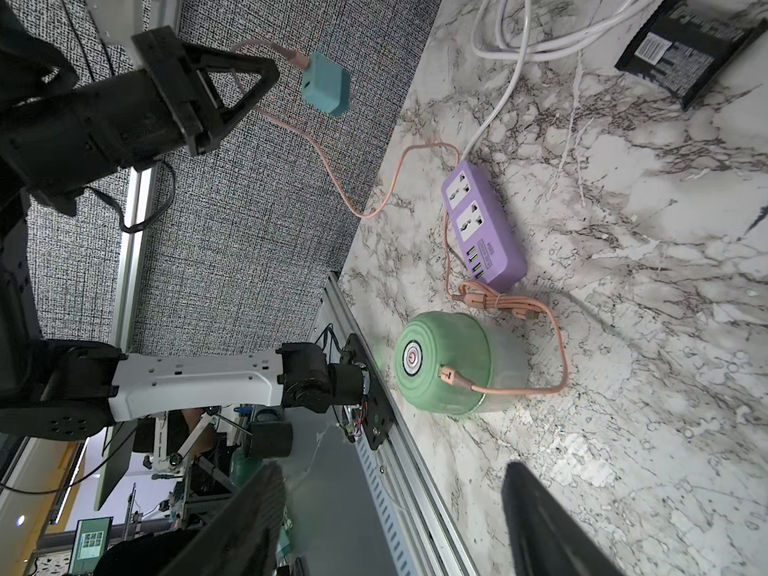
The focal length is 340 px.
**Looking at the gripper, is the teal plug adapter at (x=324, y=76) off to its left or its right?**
left

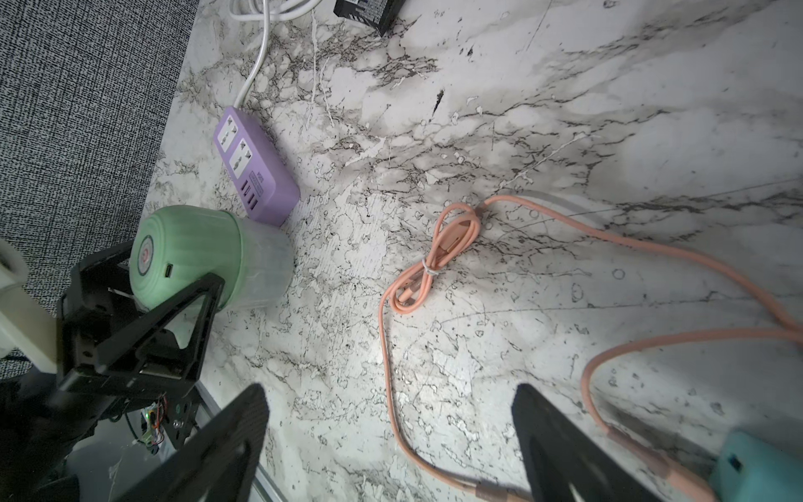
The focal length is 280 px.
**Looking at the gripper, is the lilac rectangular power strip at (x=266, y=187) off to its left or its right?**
left

